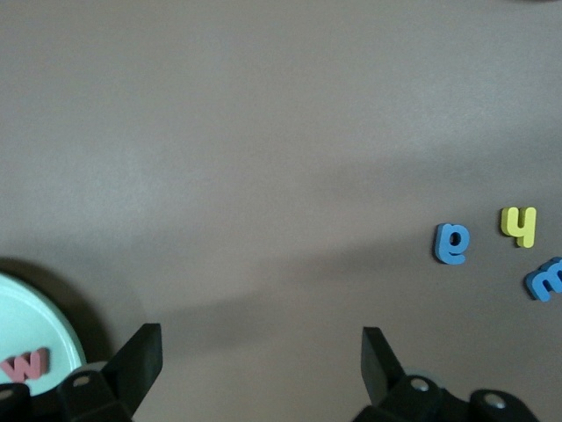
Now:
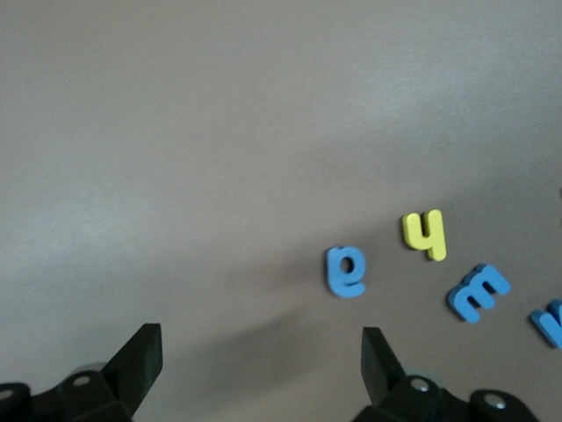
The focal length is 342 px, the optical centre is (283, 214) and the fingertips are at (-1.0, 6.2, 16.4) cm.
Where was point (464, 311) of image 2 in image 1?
[538, 291]
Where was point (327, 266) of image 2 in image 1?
[438, 237]
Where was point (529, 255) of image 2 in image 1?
out of view
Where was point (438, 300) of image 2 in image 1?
[518, 279]
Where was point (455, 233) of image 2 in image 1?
[543, 228]
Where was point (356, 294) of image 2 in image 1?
[457, 263]
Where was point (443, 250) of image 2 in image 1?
[531, 240]
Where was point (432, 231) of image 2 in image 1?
[526, 224]
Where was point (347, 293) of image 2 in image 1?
[450, 260]
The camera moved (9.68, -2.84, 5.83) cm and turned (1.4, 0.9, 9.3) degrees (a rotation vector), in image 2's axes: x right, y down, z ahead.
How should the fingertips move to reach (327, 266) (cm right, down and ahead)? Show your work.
Same point in image 1: (438, 237)
Lens distortion: small
With the camera's turn undone = (438, 237) rotated by (-1.4, -0.9, -9.3) degrees = (434, 220)
Shift in x = 434 - 327 = 107 px
Pixels from centre = 434 - 283 = 151 px
Depth = (focal length * move right - pixels from centre * move ahead) / shift = (342 * 9.68 - 151 * 5.83) / 107 = (3310.56 - 880.33) / 107 = 2430.23 / 107 = 22.7 cm
Right of the camera = (x - centre x) * depth / focal length = (327 - 283) * 22.7 / 342 = 2.9 cm
Down from the camera = (y - centre y) * depth / focal length = (266 - 214) * 22.7 / 342 = 3.5 cm
From the fingertips = (right, down, depth) - fingertips = (2.9, 3.5, 22.7) - (-1.0, 6.2, 16.4) = (3.9, -2.7, 6.3) cm
Between the fingers? no
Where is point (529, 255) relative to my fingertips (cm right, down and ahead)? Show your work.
Same point in image 1: out of view, so can't triangulate
Depth by eye: about 23.1 cm
Right of the camera: about 16.9 cm
Down from the camera: about 2.8 cm
From the fingertips = (right, down, depth) - fingertips = (16.9, 2.8, 23.1) - (-1.0, 6.2, 16.4) = (17.9, -3.4, 6.7) cm
Between the fingers? no
